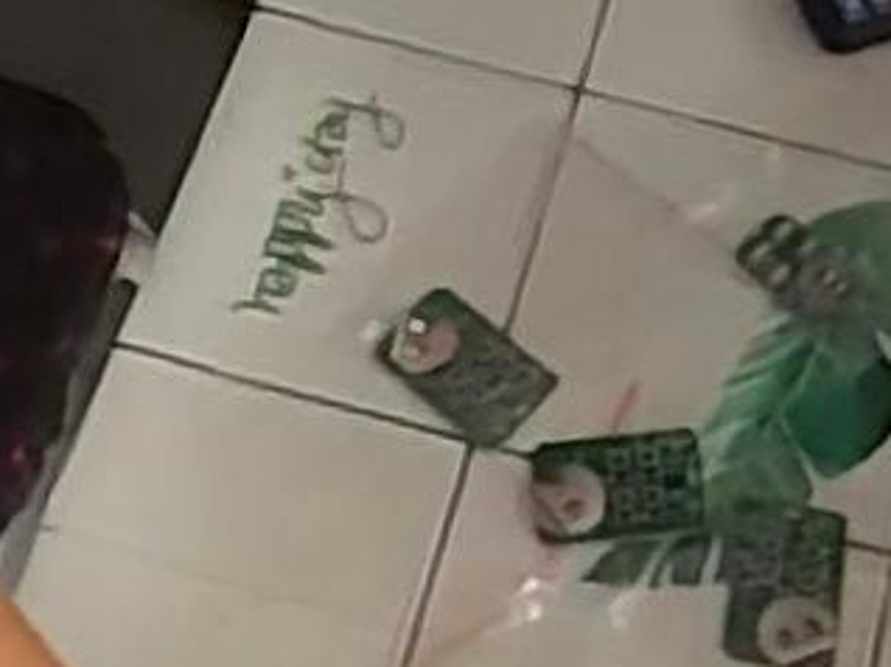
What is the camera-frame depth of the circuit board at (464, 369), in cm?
53.6
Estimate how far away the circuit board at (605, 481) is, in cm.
51.8
